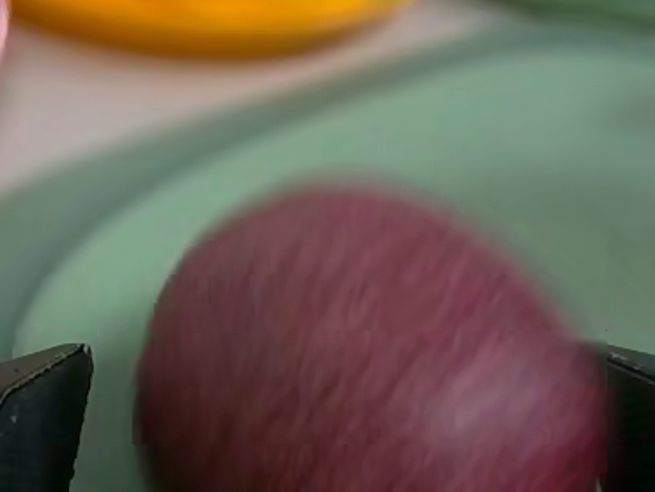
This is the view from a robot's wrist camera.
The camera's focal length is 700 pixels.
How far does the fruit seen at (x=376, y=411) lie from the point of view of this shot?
approximately 72 mm
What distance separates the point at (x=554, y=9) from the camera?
approximately 321 mm
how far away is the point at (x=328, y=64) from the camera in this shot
approximately 246 mm
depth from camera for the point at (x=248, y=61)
approximately 238 mm
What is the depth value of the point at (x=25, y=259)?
approximately 142 mm
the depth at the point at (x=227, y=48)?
approximately 237 mm
